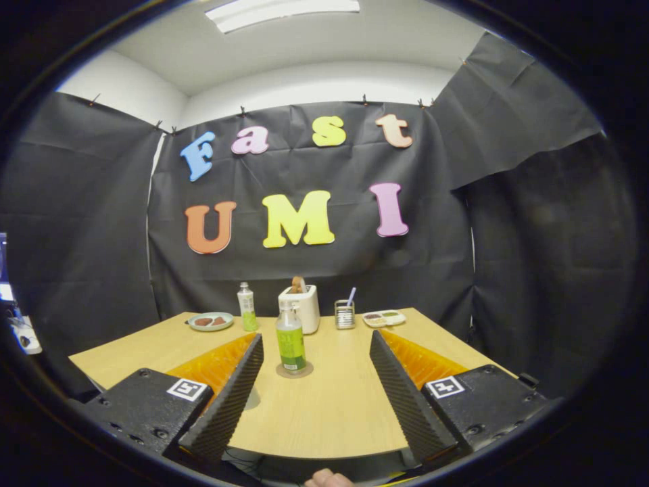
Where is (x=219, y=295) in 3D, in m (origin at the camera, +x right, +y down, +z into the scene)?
(-0.520, 0.297, 0.963)

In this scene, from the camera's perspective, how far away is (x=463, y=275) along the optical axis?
957 millimetres

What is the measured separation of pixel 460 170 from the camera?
0.95 metres

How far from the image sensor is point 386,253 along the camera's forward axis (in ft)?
3.29

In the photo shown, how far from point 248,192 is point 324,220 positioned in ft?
1.41

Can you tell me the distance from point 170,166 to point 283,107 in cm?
85.5

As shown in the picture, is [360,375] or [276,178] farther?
[276,178]

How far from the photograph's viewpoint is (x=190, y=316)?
856 millimetres

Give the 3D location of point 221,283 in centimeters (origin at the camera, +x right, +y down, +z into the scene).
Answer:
(-50.7, 22.2, 97.3)

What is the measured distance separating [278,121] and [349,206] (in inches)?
30.32

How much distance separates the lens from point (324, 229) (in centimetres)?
102.5

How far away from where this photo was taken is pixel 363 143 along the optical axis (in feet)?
3.55

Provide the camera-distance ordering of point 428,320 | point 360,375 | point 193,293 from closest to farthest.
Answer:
point 360,375 → point 428,320 → point 193,293

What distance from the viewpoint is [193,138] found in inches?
43.50

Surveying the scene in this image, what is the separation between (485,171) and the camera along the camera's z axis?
77.0 cm

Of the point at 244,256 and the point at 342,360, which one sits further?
the point at 244,256

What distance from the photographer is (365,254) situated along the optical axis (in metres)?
1.00

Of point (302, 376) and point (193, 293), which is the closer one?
point (302, 376)

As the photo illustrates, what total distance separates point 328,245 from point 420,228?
47.2 cm

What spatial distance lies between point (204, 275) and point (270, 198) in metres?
0.56

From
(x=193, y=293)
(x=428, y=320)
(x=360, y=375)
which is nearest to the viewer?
(x=360, y=375)

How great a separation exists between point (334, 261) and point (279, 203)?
42.1 cm

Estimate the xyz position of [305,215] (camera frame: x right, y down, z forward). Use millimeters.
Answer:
(-89, -154, 1036)
